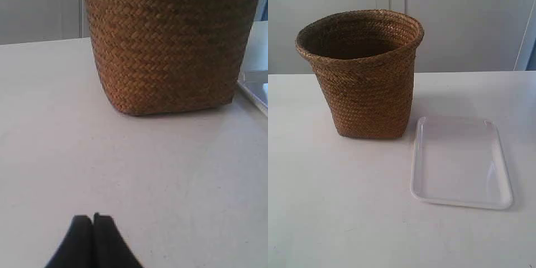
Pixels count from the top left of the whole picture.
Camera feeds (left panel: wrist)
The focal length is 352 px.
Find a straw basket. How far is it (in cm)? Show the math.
Position in the image: (168, 49)
Edge pixels: (93, 53), (244, 53)
Apparent size = 244 - 93 = 151 px
Real size ≈ 18.4 cm
Distance = focal length × real size / apparent size = 352 × 18.4 / 151 = 42.9 cm
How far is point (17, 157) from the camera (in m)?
0.403
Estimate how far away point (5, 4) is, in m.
1.050
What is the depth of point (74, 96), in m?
0.531
